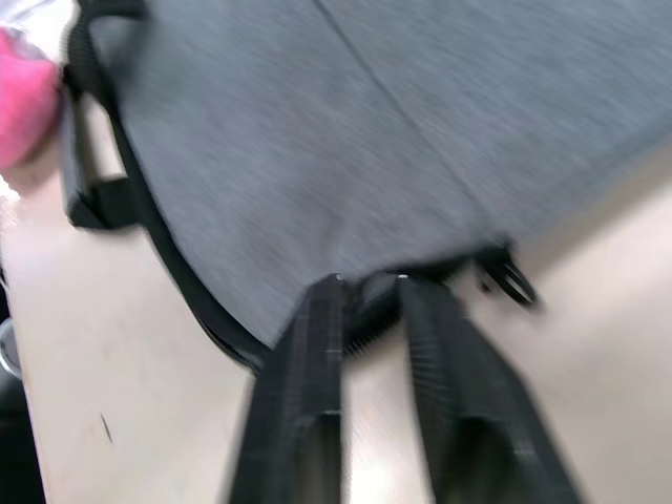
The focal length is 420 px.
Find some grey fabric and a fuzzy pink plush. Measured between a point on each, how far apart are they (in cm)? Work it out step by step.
Grey fabric: pixel (351, 137), depth ≈ 12.1 cm
Fuzzy pink plush: pixel (28, 81), depth ≈ 20.7 cm
Gap in the image plane ≈ 16.7 cm
Depth gap = 20.7 - 12.1 = 8.6 cm
Straight-line distance = √(gap in the image plane² + depth gap²) = √(16.7² + 8.6²) = 18.8 cm
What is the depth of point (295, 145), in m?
0.13
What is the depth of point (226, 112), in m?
0.15
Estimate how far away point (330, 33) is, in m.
0.13
